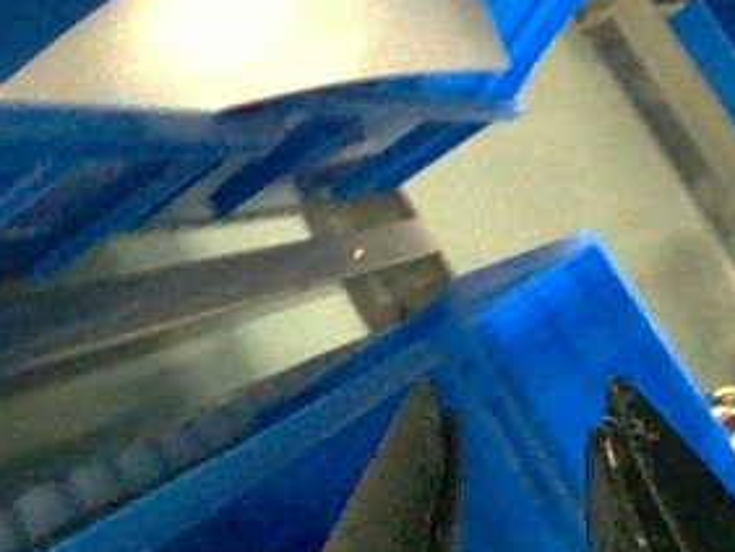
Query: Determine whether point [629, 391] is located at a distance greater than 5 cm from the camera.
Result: Yep
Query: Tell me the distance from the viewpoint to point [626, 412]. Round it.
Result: Roughly 9 cm.
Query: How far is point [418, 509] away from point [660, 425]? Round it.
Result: The distance is about 2 cm.
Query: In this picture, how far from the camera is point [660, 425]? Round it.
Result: Its depth is about 9 cm.
